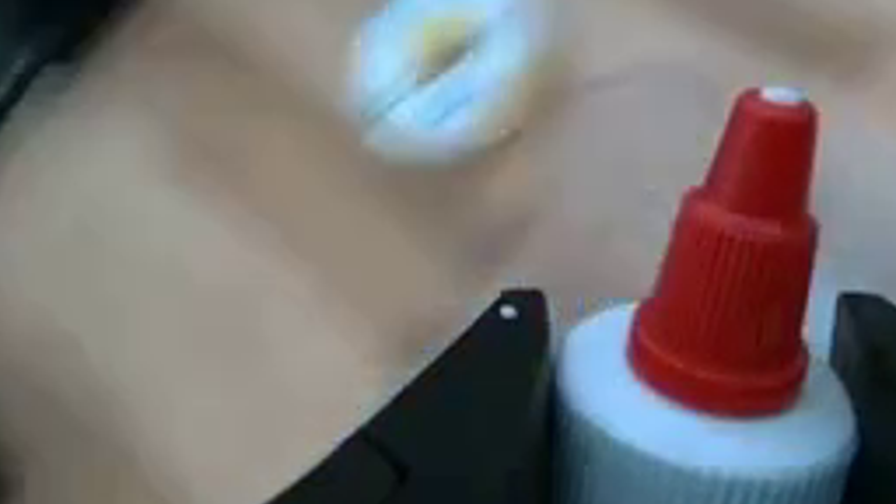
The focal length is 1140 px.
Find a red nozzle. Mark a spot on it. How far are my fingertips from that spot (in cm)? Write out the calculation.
Where the fingertips would meet: pixel (699, 341), depth ≈ 10.9 cm
Red nozzle: pixel (719, 355), depth ≈ 8.9 cm
Ahead = object depth − fingertip depth = 8.9 − 10.9 = -2.0 cm
Right of the fingertips ≈ 0.0 cm
Down from the fingertips ≈ -0.2 cm
Distance = √(ahead² + right² + down²) = √((-2.0)² + 0.0² + (-0.2)²) = 2.0 cm
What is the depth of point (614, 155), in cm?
44.5
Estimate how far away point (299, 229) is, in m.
0.483
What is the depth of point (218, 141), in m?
0.523
